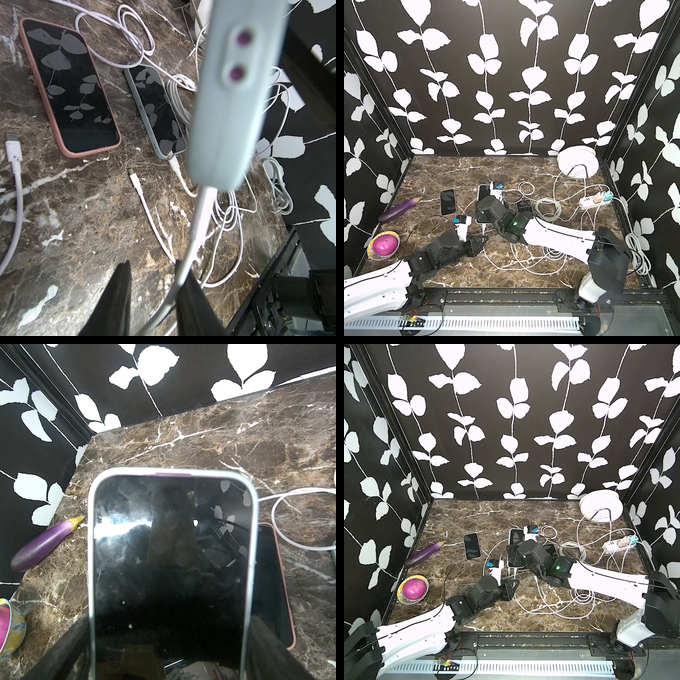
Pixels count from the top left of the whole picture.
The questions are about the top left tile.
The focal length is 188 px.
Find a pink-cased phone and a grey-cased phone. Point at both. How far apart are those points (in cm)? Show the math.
Pink-cased phone: pixel (71, 89), depth ≈ 21.0 cm
Grey-cased phone: pixel (156, 110), depth ≈ 29.8 cm
Offset across the image ≈ 9.6 cm
Depth offset = 29.8 - 21.0 = 8.8 cm
Total distance = √(offset across the image² + depth offset²) = √(9.6² + 8.8²) = 13.0 cm
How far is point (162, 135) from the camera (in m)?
0.290
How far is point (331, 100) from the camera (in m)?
0.078
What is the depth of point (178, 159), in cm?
31.5
